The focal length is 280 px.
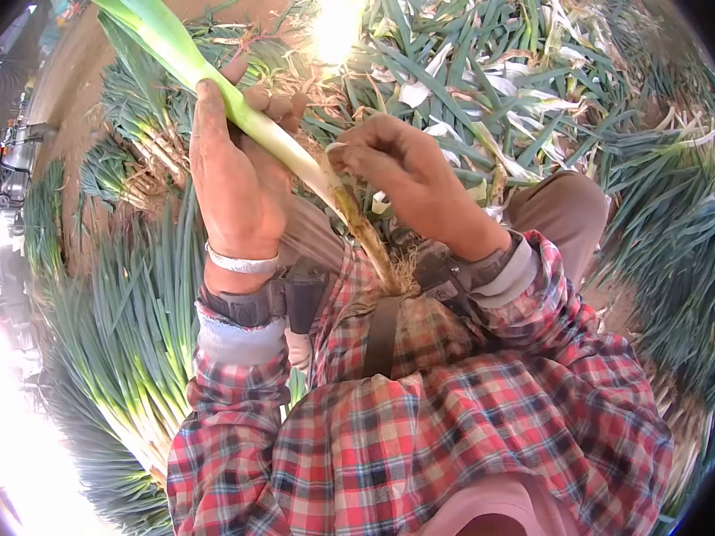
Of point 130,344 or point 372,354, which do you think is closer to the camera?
point 372,354

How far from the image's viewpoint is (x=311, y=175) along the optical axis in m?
0.215

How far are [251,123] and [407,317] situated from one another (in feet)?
0.900

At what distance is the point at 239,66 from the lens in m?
0.147

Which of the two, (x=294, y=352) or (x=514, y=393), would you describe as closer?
(x=514, y=393)

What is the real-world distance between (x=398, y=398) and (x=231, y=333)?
0.136 meters

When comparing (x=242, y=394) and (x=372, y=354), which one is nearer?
(x=242, y=394)

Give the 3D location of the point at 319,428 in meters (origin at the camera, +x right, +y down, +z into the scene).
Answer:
(-0.032, 0.141, 0.211)

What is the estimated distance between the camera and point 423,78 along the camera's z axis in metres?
0.566

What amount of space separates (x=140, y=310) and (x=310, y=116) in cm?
76.9

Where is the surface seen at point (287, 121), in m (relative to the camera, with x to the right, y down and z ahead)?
(-0.058, -0.122, 0.200)

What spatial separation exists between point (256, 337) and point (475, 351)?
21.7 cm

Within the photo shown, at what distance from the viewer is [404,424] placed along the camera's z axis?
167mm

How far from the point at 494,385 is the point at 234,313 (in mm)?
216

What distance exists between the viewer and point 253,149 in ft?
0.631

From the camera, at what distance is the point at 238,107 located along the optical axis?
0.516 feet

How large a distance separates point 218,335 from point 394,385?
0.465 feet

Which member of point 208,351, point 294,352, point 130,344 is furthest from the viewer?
point 130,344

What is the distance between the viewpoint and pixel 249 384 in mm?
218

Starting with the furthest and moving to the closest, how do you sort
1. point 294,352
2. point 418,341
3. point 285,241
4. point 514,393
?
1. point 294,352
2. point 285,241
3. point 418,341
4. point 514,393

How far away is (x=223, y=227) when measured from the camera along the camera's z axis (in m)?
0.159

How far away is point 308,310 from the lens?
0.706 feet

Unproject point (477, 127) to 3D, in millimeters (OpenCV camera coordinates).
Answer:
(293, -337, 557)
